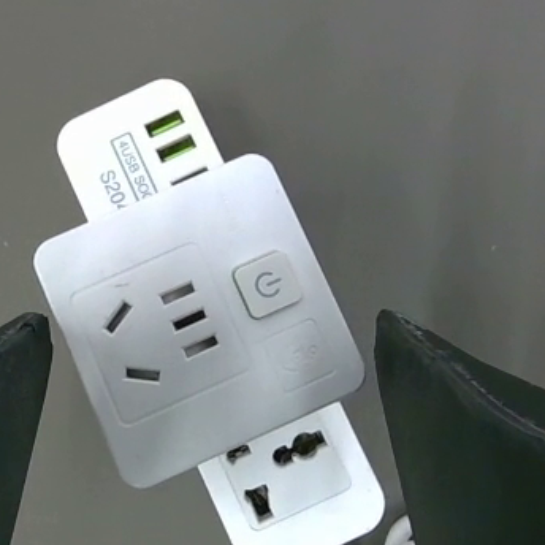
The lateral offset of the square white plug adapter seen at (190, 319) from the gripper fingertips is 0.5 cm to the left.
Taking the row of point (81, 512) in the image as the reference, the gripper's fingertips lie above it.
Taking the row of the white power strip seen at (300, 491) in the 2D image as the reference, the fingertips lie above it.
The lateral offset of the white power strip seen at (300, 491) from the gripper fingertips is 2.8 cm to the right.
